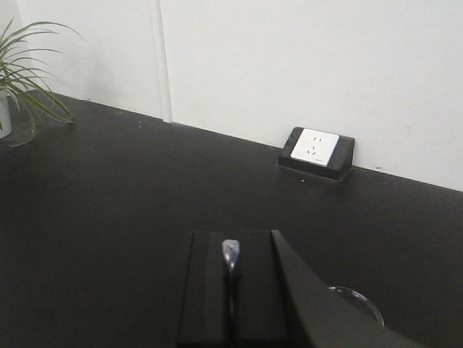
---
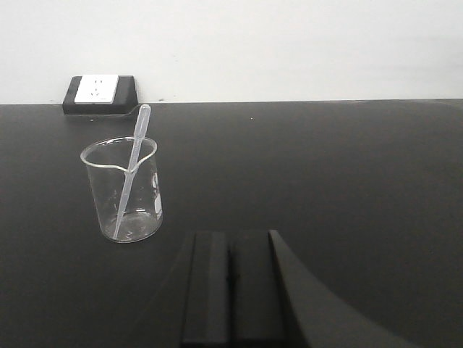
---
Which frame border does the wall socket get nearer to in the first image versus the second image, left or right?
right
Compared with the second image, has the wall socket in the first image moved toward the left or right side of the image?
right
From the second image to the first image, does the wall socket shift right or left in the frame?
right
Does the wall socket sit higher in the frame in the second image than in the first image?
yes
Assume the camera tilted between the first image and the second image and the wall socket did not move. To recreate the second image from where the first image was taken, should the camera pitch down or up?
down
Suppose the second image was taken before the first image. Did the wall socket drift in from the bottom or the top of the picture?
the top
